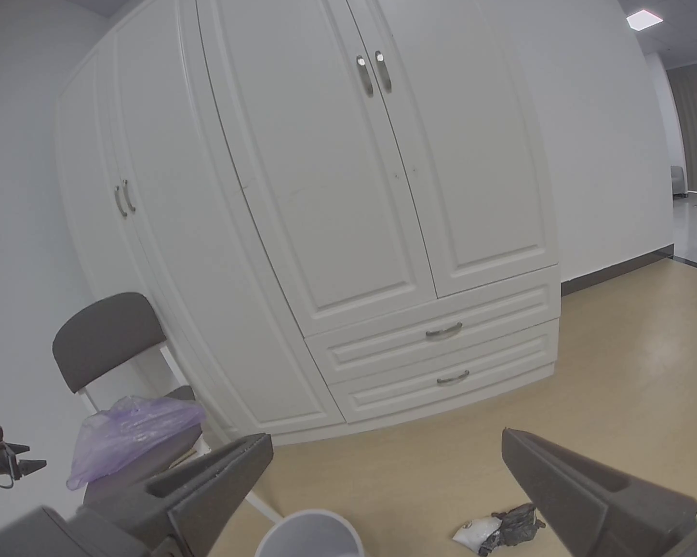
Looking at this photo, what's the depth of the surface at (448, 510)?
Answer:
Approximately 437 millimeters.
Given the surface at (190, 197) and the surface at (189, 434), return the one farther from the camera.
Answer:
The surface at (190, 197).
I'd like the distance from the camera to the surface at (242, 308).
Answer:
Approximately 708 millimeters.
Is the surface at (297, 233) or is the surface at (407, 388) the farther one from the camera?
Answer:
The surface at (407, 388).
